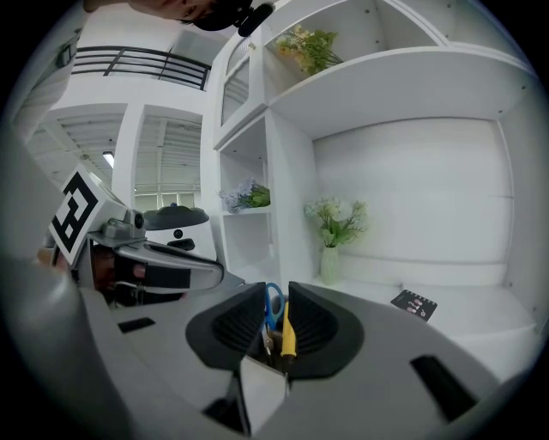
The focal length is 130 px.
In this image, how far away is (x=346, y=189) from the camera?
0.394 meters

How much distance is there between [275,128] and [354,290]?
492mm

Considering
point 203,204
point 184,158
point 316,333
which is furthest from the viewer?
point 184,158

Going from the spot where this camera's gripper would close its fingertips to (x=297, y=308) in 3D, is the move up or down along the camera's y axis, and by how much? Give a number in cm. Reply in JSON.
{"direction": "down", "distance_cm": 2.0}

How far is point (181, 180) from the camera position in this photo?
11.495ft

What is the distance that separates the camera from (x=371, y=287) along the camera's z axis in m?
0.317

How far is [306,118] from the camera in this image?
0.304m

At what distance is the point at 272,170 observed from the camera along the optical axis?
0.911 ft

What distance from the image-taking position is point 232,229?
490 mm

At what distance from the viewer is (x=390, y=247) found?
0.317 m

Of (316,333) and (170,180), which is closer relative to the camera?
(316,333)

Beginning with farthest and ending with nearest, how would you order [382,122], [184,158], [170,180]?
[170,180], [184,158], [382,122]

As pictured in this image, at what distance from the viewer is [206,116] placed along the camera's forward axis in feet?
4.085

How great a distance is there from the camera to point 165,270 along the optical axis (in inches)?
3.34

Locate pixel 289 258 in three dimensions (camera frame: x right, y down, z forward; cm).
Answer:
(3.4, 9.7, 32.1)

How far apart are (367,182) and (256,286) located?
42.5 centimetres

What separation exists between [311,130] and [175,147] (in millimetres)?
3090

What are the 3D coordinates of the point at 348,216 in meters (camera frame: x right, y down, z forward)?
(0.165, -0.007, 0.274)

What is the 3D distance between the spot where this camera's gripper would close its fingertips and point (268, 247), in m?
0.537

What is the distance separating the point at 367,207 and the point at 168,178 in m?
4.561

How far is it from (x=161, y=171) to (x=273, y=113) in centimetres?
424.2

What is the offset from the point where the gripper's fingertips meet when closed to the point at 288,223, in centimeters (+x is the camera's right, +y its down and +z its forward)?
(3.8, -4.3, 20.9)

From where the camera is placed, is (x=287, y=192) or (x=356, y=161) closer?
(x=287, y=192)

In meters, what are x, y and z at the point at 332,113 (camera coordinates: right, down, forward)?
(0.150, -0.285, 0.273)

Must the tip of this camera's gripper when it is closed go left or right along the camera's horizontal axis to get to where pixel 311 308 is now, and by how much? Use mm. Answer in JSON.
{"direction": "right", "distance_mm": 32}

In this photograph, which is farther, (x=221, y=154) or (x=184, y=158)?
(x=184, y=158)

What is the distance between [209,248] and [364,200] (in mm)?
899
